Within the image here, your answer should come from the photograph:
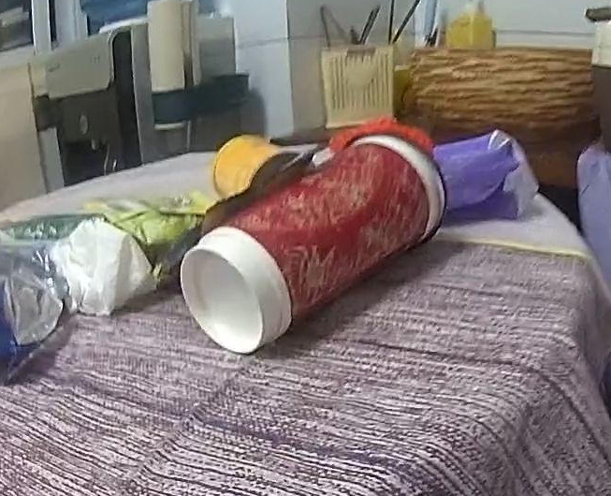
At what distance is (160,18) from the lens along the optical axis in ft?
3.073

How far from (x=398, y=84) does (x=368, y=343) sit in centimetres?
89.9

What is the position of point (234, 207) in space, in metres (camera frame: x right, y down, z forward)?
(-0.041, -0.024, 0.327)

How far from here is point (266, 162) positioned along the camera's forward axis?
18.38 inches

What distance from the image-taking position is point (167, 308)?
14.63 inches

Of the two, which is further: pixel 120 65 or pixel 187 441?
pixel 120 65

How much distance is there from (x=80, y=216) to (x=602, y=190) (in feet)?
1.872

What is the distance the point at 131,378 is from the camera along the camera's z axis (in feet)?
0.949

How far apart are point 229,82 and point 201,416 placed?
902 mm

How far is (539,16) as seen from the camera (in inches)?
42.31

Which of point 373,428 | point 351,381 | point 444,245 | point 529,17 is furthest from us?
point 529,17

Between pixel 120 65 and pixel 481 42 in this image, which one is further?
pixel 481 42

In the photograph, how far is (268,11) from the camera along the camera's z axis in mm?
1065

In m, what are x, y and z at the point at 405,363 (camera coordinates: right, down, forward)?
(0.048, 0.056, 0.274)

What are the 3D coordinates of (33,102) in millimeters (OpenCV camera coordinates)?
(-631, -346, 1182)

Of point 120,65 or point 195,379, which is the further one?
point 120,65

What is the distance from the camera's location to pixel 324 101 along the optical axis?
1.132 meters

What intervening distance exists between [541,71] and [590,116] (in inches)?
4.12

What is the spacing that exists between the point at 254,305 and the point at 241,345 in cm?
3.2

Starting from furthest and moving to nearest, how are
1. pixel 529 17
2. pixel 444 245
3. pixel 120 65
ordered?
1. pixel 529 17
2. pixel 120 65
3. pixel 444 245

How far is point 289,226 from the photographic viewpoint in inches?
11.73

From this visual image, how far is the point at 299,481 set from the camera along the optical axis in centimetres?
20.2

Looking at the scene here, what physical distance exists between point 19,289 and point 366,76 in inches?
33.45
